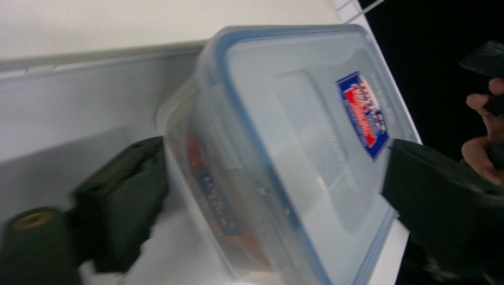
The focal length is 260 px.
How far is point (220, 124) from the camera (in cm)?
9.4
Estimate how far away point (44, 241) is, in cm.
5.1
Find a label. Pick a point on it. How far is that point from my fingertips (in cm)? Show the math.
Where the fingertips would meet: at (274, 159), depth ~ 11.4 cm
Label: at (361, 112), depth ~ 16.1 cm
Ahead = object depth - fingertip depth = 16.1 - 11.4 = 4.7 cm
Right of the fingertips ~ 5.9 cm
Down from the fingertips ~ -2.7 cm
Straight-line distance = sqrt(ahead**2 + right**2 + down**2) = sqrt(4.7**2 + 5.9**2 + (-2.7)**2) = 8.0 cm
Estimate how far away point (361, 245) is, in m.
0.12
